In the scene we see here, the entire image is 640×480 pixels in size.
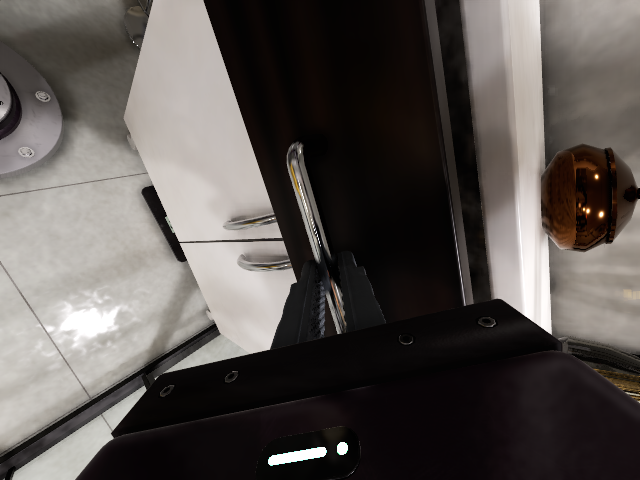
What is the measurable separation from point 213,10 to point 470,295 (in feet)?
0.95

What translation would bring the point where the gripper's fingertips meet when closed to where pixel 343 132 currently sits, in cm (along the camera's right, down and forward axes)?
(0.7, -9.3, -3.2)

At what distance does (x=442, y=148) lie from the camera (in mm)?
119

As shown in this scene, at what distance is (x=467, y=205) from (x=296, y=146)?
36.0cm

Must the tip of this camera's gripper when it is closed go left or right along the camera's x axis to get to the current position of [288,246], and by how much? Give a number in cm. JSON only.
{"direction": "left", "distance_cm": 4.1}

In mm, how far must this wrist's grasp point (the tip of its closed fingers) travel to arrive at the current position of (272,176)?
103

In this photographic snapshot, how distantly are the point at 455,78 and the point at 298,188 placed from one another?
1.154 feet

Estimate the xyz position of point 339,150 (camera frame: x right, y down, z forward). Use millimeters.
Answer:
(13, -61, 159)

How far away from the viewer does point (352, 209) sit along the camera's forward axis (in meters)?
0.17

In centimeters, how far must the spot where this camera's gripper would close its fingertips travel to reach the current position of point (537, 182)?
24.1

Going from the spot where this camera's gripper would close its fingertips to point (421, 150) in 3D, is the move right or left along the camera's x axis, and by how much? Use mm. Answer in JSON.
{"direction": "right", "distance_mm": 45}

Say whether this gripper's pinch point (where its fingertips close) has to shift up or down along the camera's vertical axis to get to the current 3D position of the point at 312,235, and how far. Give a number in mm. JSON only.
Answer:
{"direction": "up", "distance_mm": 26}

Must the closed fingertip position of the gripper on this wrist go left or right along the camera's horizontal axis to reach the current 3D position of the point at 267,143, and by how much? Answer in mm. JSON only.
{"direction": "left", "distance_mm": 55}

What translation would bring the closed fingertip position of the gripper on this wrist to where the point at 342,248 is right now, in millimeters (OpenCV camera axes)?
(10, -16, 8)

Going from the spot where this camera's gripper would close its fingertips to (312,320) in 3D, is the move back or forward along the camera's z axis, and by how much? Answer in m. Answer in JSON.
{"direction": "back", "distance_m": 0.077}

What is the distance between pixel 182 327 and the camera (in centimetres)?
86.7

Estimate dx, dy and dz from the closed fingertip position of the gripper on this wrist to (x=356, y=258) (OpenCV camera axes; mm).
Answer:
(20, -9, 1)

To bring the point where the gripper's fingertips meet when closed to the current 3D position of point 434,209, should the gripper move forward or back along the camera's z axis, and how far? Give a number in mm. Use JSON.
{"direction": "back", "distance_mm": 52}

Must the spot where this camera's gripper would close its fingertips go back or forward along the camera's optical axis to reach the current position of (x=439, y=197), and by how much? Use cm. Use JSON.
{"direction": "back", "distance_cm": 5.6}

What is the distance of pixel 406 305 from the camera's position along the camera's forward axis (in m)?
0.17
